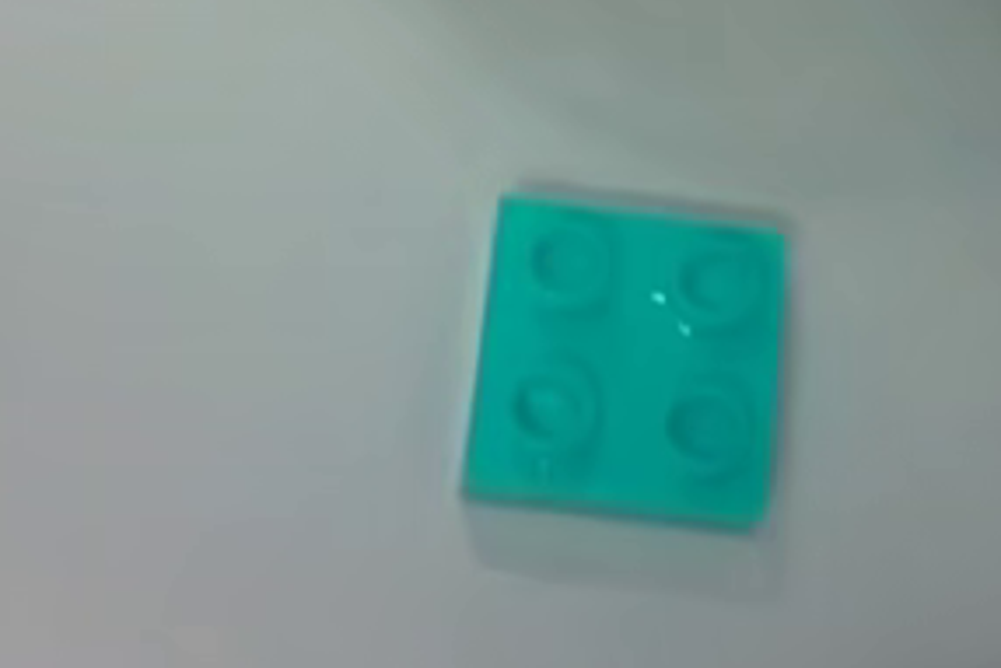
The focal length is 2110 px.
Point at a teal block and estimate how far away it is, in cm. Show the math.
Position in the image: (624, 358)
Edges: (614, 520), (648, 204)
Apparent size = sqrt((648 - 614)**2 + (520 - 204)**2) = 318 px
True size ~ 3.4 cm
Distance = focal length * true size / apparent size = 2110 * 3.4 / 318 = 22.6 cm
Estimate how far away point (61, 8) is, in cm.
24.0
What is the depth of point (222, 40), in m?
0.24
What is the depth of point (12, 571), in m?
0.22
